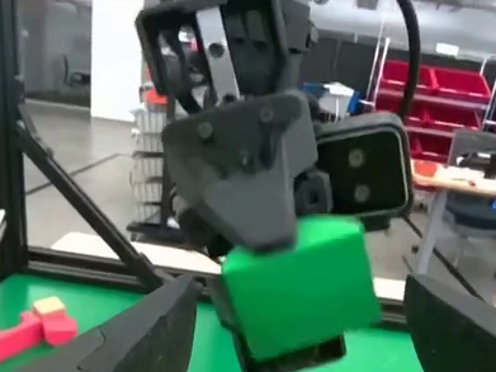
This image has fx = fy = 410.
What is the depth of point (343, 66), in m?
3.858
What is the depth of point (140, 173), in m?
2.616
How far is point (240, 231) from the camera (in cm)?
11.1
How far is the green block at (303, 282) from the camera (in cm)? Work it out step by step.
Actual size: about 3.7 cm
Endpoints: (232, 307), (368, 261)
Size in pixels = sqrt((368 - 232)^2 + (307 - 261)^2) = 144 px
Distance from the camera = focal length * actual size / size in pixels = 410 * 3.7 / 144 = 10.5 cm
